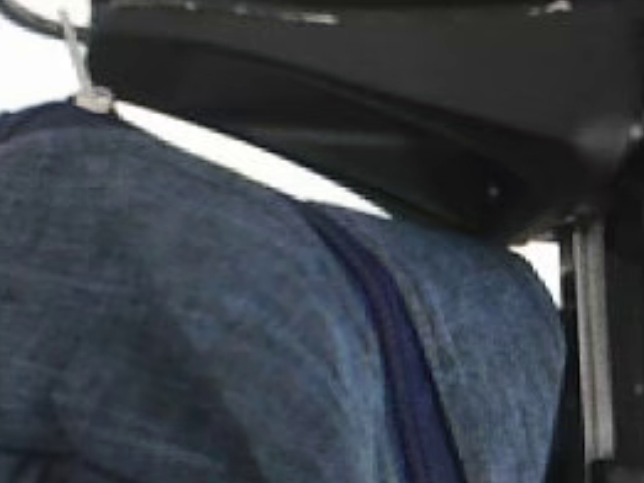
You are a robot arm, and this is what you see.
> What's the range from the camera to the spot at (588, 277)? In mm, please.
around 165 mm
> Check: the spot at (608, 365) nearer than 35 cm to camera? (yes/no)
yes
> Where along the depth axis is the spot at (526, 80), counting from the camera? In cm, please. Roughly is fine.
around 15 cm
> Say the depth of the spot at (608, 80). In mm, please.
around 155 mm
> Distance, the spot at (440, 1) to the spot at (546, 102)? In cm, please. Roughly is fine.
around 2 cm
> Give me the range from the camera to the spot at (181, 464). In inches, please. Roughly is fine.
around 4 in
